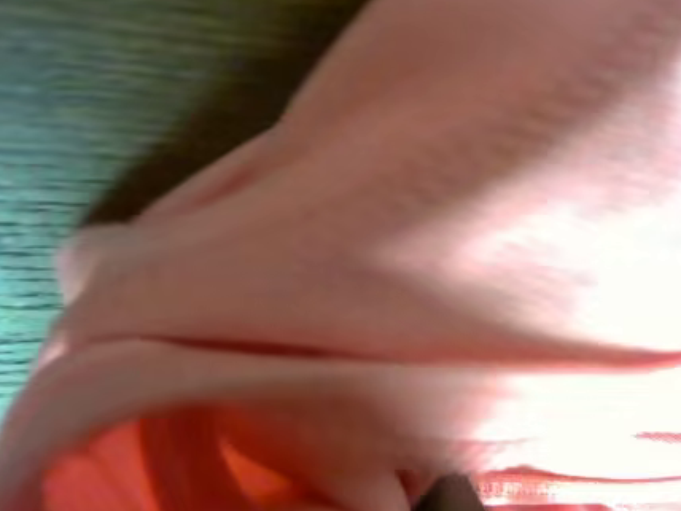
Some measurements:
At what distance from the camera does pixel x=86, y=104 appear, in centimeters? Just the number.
6.5
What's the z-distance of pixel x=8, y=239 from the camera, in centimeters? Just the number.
7.4
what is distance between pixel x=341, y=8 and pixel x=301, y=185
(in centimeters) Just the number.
2.2
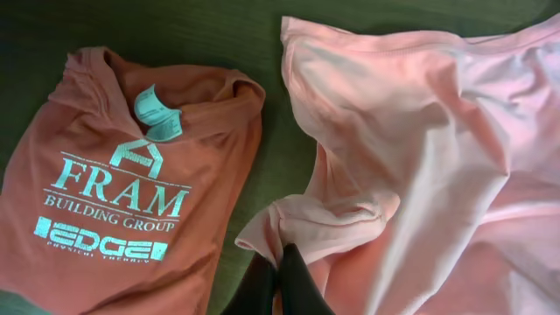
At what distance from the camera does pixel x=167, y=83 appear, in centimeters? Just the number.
23.3
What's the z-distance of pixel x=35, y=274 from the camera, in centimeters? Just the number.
21.0
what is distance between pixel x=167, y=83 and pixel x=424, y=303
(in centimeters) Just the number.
27.9
